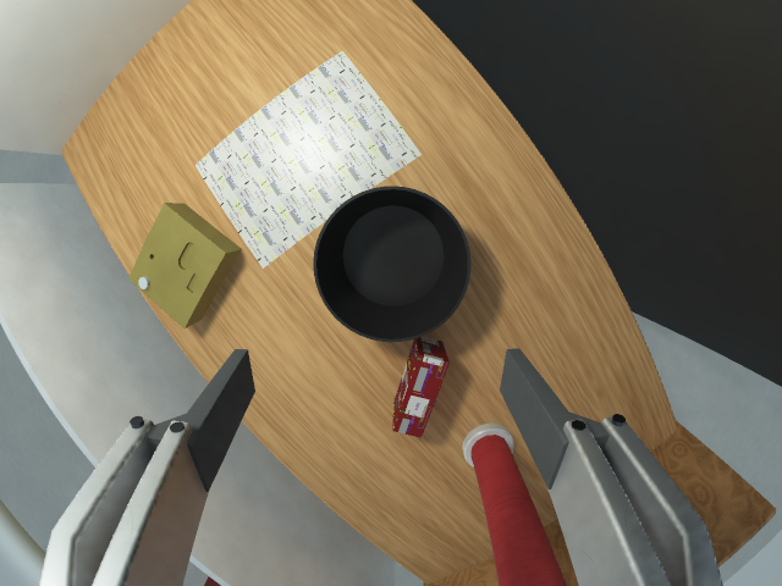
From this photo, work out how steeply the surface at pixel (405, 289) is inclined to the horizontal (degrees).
Approximately 0°.
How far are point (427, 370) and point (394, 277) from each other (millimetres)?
Approximately 147 mm.
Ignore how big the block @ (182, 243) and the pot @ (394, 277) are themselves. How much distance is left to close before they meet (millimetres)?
Approximately 147 mm.
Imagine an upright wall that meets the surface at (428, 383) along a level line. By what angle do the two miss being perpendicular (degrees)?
Approximately 0°.
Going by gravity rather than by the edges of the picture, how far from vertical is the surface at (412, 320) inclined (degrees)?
Approximately 8°.
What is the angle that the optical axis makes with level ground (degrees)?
Approximately 78°.
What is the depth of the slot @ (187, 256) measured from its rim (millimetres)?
Approximately 7 mm.
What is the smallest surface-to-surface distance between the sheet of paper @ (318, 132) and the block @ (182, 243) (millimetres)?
Approximately 10 mm.
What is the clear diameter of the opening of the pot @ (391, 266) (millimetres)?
Approximately 180 mm.
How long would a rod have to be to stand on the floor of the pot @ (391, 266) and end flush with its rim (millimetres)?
Approximately 111 mm.
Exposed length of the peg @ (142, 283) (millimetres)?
Approximately 8 mm.
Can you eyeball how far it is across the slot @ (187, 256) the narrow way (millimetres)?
Approximately 22 mm.
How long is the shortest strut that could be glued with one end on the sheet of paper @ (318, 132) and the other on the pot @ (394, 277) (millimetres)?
Approximately 23 mm.
